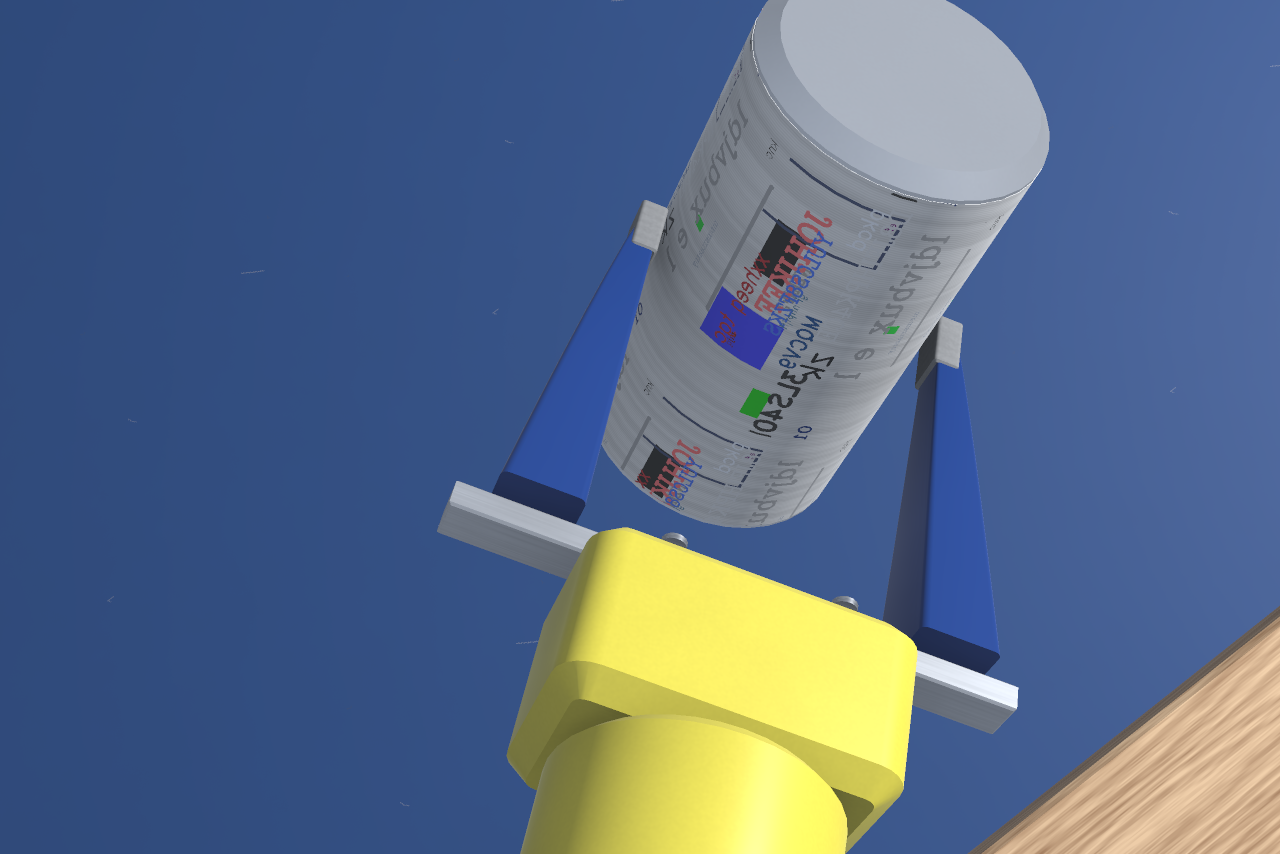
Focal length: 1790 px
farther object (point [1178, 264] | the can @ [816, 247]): Point [1178, 264].
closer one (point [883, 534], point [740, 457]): Point [740, 457].
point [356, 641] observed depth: 1.29 m.
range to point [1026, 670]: 1.25 m.
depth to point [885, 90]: 0.36 m.
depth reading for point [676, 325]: 0.40 m.
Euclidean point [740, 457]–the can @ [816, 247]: 0.07 m.
